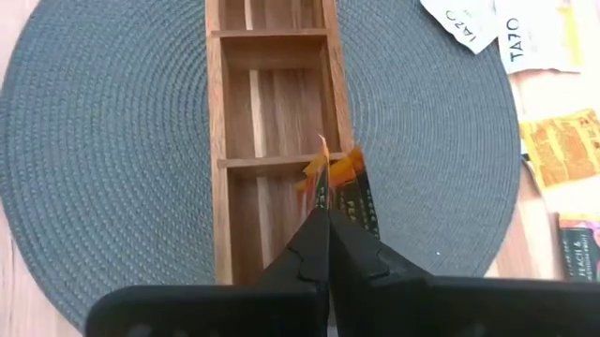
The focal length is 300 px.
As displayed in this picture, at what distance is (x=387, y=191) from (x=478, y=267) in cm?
8.3

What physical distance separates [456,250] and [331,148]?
0.387 feet

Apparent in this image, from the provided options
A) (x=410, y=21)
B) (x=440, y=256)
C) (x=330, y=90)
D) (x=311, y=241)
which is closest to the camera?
(x=311, y=241)

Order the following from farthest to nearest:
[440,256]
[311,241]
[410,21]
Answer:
1. [410,21]
2. [440,256]
3. [311,241]

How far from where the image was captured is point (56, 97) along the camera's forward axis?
0.21 meters

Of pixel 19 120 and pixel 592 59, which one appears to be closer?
pixel 19 120

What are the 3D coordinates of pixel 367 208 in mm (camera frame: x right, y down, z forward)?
(30, 16, 129)

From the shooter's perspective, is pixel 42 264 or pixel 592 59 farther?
pixel 592 59

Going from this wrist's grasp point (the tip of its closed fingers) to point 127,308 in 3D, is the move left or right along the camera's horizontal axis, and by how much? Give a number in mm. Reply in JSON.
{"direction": "left", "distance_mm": 30}

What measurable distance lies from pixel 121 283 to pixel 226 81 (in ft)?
0.47

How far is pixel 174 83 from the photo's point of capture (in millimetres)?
217

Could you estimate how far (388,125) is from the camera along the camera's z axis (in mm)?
226

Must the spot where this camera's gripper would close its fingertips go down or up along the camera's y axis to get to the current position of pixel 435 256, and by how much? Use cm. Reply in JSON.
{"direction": "down", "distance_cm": 4.1}

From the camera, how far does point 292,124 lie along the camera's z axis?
0.700 feet

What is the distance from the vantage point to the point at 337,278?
8.3 cm

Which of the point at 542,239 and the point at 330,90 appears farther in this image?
the point at 542,239

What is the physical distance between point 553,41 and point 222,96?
0.28 meters

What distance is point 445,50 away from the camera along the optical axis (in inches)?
9.49

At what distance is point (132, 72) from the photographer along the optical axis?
215 mm

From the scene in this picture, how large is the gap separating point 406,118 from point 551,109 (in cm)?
12.5

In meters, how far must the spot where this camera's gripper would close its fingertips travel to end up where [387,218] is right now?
0.12

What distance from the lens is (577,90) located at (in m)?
0.25

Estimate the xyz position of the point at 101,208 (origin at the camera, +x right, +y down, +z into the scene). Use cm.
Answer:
(-12.8, 2.5, 19.7)

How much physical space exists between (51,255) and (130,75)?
12.9cm

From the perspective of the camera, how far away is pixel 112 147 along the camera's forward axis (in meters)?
0.20

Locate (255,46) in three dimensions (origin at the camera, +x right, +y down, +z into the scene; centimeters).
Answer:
(-2.5, -7.5, 18.2)

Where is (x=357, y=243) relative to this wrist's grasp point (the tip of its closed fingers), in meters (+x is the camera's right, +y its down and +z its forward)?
(0.005, 0.000, -0.033)
